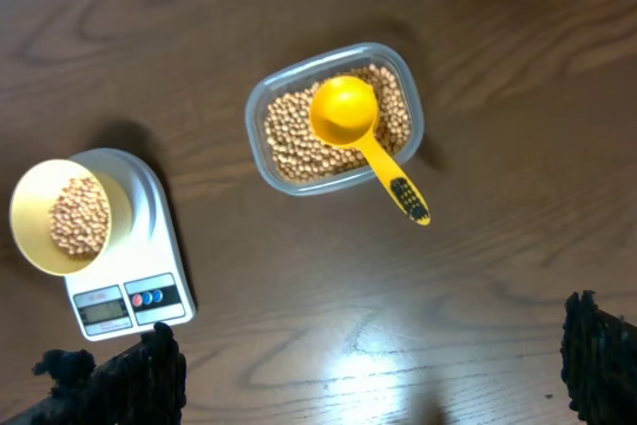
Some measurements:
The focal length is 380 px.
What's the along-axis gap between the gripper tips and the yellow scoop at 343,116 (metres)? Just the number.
0.295
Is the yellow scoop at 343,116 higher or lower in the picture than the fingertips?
higher
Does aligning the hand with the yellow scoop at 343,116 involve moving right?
no
